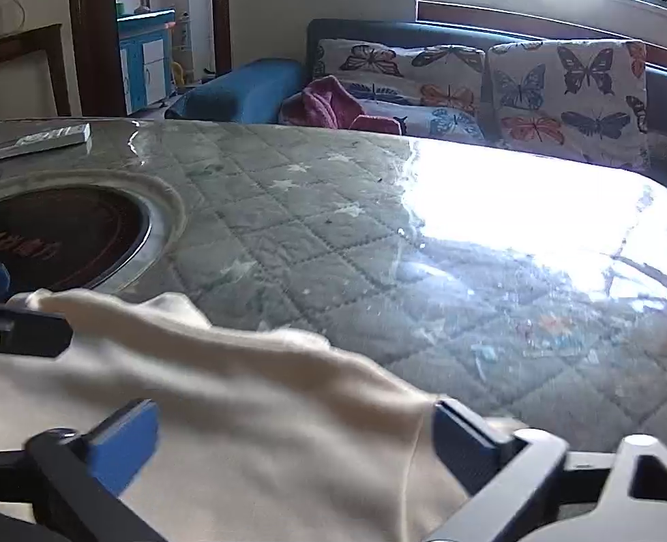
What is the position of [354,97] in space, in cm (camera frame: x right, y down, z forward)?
(7.1, -54.4, 153.5)

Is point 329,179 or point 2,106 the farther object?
point 2,106

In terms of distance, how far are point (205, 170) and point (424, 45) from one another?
1510 mm

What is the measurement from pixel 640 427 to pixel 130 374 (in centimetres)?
24.0

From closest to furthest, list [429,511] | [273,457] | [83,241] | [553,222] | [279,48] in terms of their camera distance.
[429,511] → [273,457] → [83,241] → [553,222] → [279,48]

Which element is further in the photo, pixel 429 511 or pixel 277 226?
pixel 277 226

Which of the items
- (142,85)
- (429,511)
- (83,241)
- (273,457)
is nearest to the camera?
(429,511)

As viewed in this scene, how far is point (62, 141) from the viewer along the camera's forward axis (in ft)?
1.786

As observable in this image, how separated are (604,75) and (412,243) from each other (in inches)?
62.75

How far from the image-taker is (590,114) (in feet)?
5.043

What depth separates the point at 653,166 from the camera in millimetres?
1582

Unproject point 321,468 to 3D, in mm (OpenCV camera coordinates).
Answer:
(-3, 69, 169)

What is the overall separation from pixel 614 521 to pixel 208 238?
1.074ft

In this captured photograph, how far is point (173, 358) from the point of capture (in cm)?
21.2

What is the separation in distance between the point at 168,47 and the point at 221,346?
362.8 centimetres

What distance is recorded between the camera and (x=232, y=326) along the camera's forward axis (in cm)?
26.8

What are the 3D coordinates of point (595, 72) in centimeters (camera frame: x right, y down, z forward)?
(91.6, -68.6, 149.9)

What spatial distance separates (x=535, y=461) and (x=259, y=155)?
46.2 centimetres

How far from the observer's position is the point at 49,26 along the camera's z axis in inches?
78.08

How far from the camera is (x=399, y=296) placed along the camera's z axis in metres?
0.297

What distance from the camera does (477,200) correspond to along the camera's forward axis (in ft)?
1.389

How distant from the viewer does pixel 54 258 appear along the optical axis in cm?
33.3
